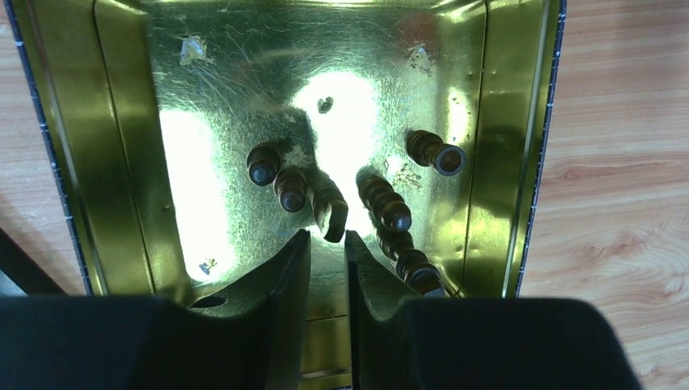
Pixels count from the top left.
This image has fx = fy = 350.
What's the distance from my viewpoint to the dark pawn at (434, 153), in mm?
About 155 millimetres from the camera.
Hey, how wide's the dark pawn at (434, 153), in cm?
1.3 centimetres wide.
